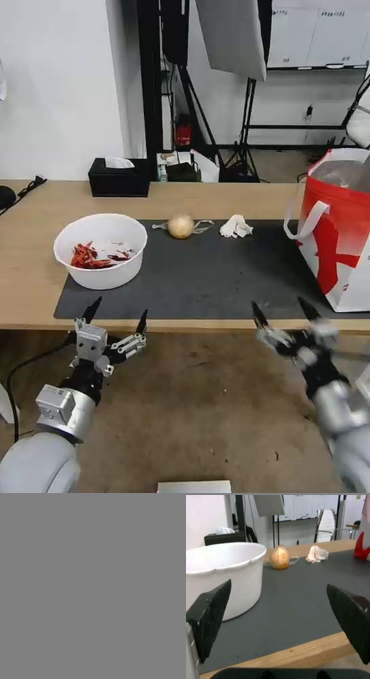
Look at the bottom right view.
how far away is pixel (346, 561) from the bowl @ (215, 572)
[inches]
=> 20.3
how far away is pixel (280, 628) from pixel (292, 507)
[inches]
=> 115.3
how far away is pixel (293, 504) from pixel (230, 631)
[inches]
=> 116.8
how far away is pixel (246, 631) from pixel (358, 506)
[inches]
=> 152.3
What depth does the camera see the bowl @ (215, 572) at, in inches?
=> 7.8
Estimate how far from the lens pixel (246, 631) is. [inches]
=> 9.1
